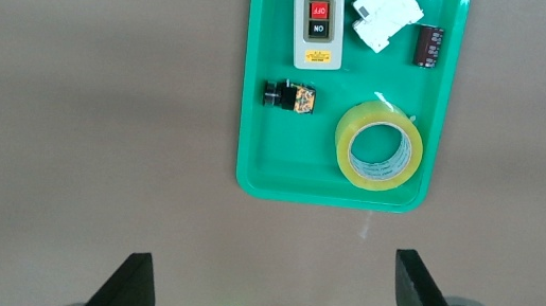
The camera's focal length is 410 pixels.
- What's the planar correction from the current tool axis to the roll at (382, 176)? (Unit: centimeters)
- 11.6 centimeters to the right, 6.7 centimeters down.
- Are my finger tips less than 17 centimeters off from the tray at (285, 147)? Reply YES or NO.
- NO.
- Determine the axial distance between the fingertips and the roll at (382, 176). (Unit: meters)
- Approximately 0.379 meters.
